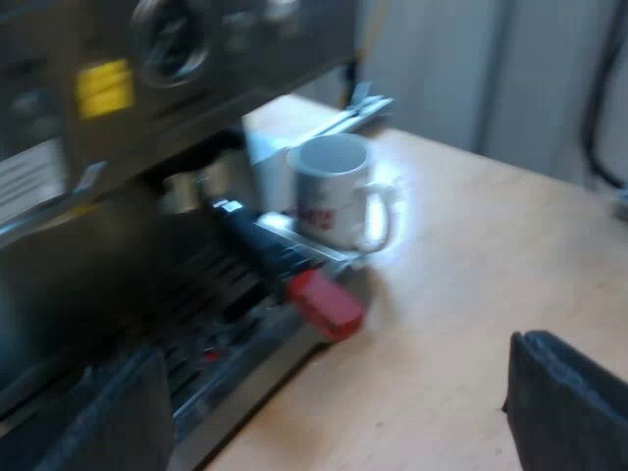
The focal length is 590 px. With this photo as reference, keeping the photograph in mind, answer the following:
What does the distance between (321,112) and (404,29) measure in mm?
414

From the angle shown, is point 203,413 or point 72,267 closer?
point 203,413

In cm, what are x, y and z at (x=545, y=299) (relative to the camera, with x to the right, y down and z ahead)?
(20.0, 4.4, 53.6)

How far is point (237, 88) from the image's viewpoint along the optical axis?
0.329 meters

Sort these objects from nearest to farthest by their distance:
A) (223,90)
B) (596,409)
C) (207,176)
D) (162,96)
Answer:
1. (596,409)
2. (162,96)
3. (223,90)
4. (207,176)

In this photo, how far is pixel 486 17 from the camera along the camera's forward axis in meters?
1.047

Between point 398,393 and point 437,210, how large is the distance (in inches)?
10.12

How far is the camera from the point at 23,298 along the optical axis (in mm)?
401

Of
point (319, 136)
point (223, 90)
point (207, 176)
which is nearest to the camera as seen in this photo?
point (223, 90)

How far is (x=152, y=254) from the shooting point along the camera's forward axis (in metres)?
0.480

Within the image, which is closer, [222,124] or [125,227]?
[222,124]

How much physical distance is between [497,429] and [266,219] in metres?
0.272

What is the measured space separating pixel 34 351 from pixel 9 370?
0.066 ft

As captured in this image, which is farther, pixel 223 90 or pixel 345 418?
pixel 345 418

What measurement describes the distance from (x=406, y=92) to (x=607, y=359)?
0.868 metres

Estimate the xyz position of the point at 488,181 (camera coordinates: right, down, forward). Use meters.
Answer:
(0.194, -0.081, 0.696)

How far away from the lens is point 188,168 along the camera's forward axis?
0.378 metres

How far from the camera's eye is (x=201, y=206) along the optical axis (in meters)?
0.403

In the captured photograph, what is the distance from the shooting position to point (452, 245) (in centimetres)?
60.4

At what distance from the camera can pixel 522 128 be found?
3.684ft

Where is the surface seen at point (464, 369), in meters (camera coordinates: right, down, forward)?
(0.114, 0.095, 0.477)

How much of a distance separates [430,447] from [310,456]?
85 mm

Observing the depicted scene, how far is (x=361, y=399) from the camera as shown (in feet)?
1.499
